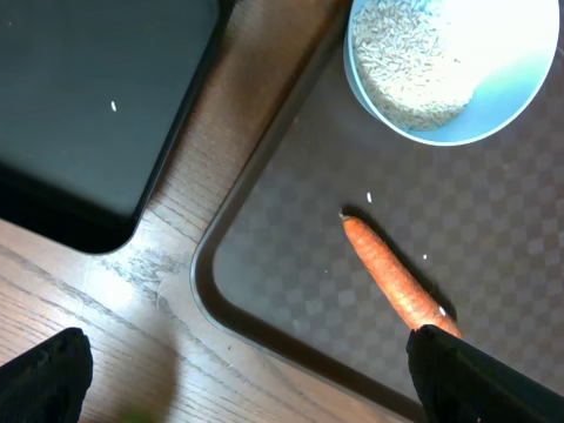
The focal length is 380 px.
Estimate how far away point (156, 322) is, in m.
0.282
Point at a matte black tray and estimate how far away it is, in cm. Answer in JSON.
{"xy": [494, 209], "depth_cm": 27.8}
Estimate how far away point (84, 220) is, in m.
0.262
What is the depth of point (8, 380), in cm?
6.6
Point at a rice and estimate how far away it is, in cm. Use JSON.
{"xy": [417, 86], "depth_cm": 24.1}
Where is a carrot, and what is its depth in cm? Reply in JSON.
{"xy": [421, 311], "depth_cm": 26.4}
